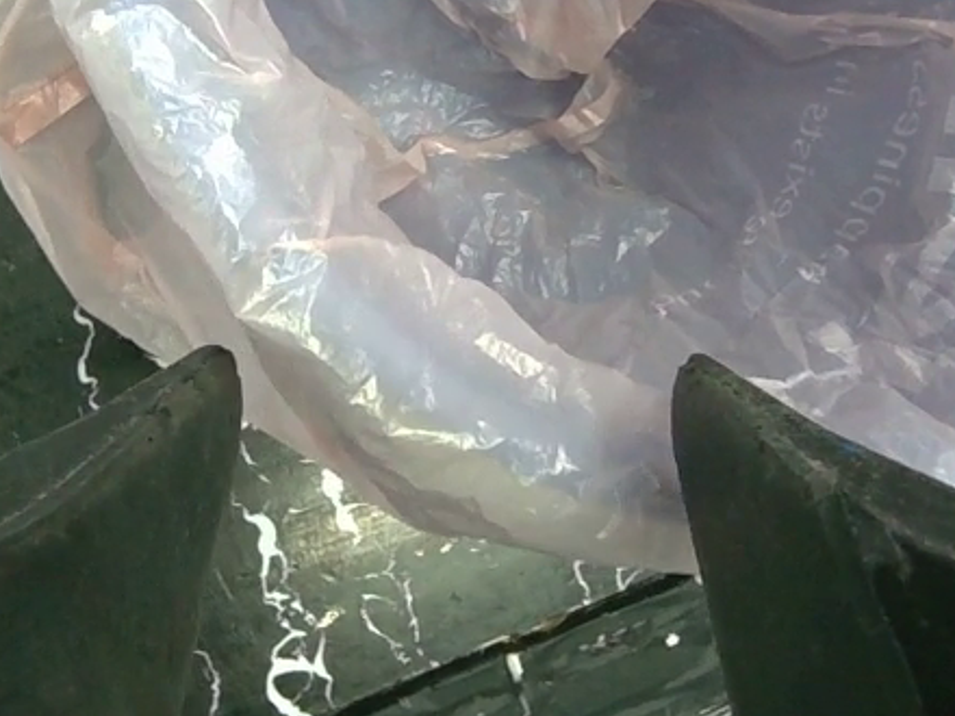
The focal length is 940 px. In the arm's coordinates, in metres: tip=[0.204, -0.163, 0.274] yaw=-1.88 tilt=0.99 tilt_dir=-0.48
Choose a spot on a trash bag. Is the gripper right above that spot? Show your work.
Trash bag: at (526, 64)
Going straight down, the gripper lands at: (452, 370)
Gap right in the image ~ 0.073 m
Gap up in the image ~ 0.108 m
Image right, in the arm's axes = (cos(yaw), sin(yaw)) = (cos(-1.88), sin(-1.88)) = (-0.304, -0.953)
Image up, in the arm's axes = (-sin(yaw), cos(yaw)) = (0.953, -0.304)
Move = gap right * image right + gap up * image up = 0.073 * (-0.304, -0.953) + 0.108 * (0.953, -0.304) = (0.081, -0.102) m
Target = tip + move = (0.204, -0.163) + (0.081, -0.102) = (0.285, -0.265) m
Length of the move = sqrt(0.081**2 + (-0.102)**2) = 0.130 m
Lined up (within 0.02 m)? 0.130 >= 0.02, so no
